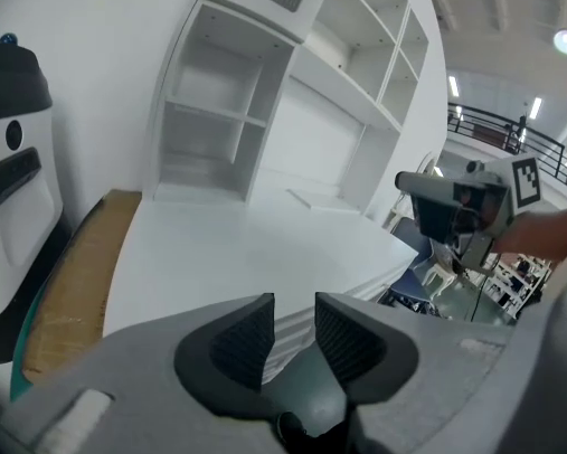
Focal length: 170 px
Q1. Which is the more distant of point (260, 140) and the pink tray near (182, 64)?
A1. not found

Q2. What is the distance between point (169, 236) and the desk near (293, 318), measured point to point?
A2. 27.4 cm

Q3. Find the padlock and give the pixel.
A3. can't see any padlock

